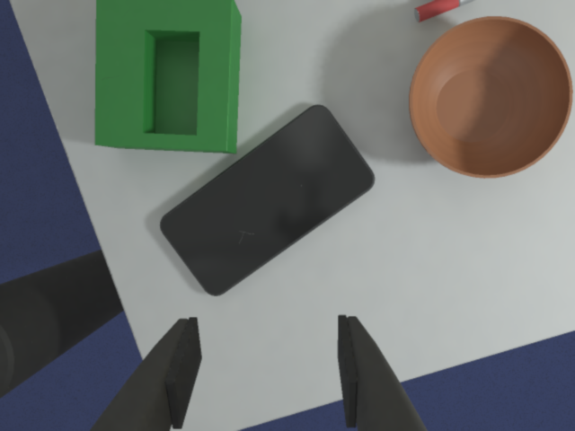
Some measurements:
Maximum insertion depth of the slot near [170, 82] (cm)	2.5cm
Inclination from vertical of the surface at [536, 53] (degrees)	27°
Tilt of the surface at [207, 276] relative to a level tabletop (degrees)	0°
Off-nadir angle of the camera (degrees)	6°
